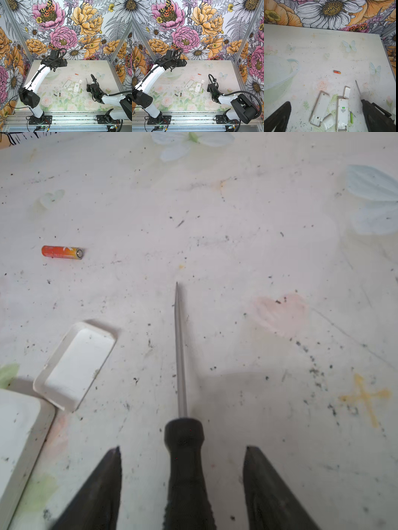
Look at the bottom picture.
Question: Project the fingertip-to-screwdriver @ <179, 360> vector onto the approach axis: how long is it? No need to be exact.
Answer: ~80 millimeters

